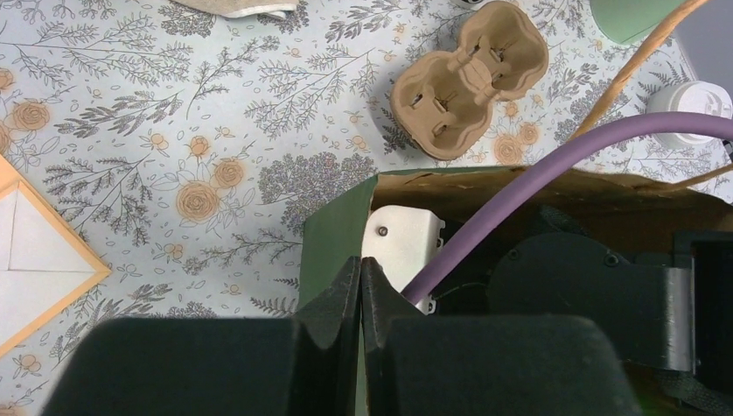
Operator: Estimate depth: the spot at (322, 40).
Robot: 42.3 cm
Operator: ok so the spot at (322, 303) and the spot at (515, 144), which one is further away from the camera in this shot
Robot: the spot at (515, 144)
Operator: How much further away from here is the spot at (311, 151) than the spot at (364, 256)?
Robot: 21.4 cm
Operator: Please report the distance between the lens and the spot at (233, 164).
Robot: 38.4 cm
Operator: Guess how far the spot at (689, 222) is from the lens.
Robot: 19.2 cm
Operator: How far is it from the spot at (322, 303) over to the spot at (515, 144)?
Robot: 44.8 cm
